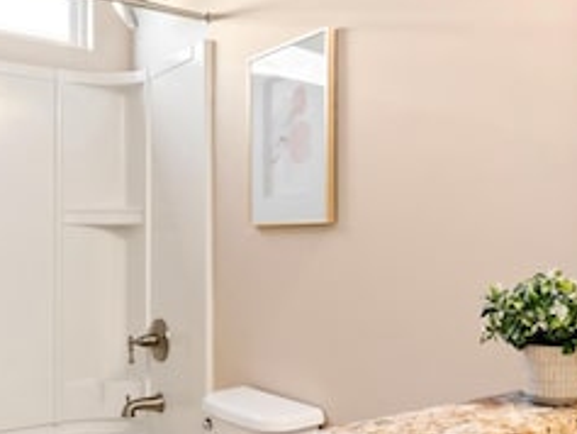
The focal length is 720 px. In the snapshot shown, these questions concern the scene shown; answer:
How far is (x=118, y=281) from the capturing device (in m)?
3.25

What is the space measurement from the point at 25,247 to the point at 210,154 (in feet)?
3.37

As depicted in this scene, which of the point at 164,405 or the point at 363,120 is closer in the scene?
the point at 363,120

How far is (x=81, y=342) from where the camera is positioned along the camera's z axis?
3140 mm

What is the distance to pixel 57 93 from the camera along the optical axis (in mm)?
3153

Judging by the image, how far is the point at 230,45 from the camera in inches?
96.7

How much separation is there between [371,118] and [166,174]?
48.3 inches

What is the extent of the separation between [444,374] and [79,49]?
2.36m

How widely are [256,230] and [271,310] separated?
10.3 inches

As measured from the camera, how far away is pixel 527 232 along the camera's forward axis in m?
1.41

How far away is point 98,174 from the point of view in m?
3.24

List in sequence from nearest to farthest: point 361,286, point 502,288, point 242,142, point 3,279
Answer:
point 502,288
point 361,286
point 242,142
point 3,279

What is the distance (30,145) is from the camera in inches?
121

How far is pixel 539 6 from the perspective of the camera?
141 centimetres

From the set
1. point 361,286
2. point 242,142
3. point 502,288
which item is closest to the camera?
point 502,288

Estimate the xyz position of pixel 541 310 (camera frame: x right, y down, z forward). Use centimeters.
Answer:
(43, 16, 117)

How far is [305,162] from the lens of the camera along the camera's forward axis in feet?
6.67

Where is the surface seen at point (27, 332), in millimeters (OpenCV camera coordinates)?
(-1071, 489, 3025)

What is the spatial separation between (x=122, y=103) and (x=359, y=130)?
1701 millimetres

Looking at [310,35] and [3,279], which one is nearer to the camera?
[310,35]

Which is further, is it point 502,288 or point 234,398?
point 234,398

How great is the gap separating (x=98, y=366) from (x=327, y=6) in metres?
1.93

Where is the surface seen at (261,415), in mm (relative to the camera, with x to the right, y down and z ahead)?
(-70, 544, 1923)
